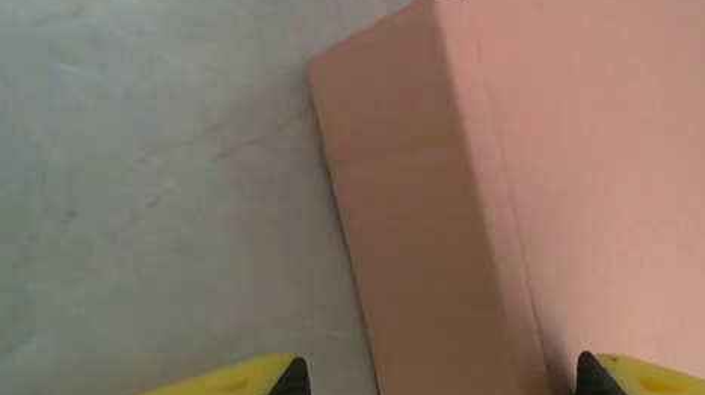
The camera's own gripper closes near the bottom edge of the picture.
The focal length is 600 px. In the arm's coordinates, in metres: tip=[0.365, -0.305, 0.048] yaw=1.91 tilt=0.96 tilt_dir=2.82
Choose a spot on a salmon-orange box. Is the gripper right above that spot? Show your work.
Salmon-orange box: at (575, 168)
Where the gripper would land: (443, 385)
Offset right in the picture ≈ 0.019 m
Offset up in the picture ≈ 0.036 m
Picture right, in the arm's axes = (cos(yaw), sin(yaw)) = (cos(1.91), sin(1.91)) = (-0.333, 0.943)
Picture up, in the arm's axes = (-sin(yaw), cos(yaw)) = (-0.943, -0.333)
Move = offset right × picture right + offset up × picture up = 0.019 × (-0.333, 0.943) + 0.036 × (-0.943, -0.333) = (-0.040, 0.006) m
Goal = tip + move = (0.365, -0.305) + (-0.040, 0.006) = (0.325, -0.299) m
Distance to move = √((-0.040)² + 0.006²) = 0.040 m
Lined up (within 0.02 m)? 0.040 ≥ 0.02, so no
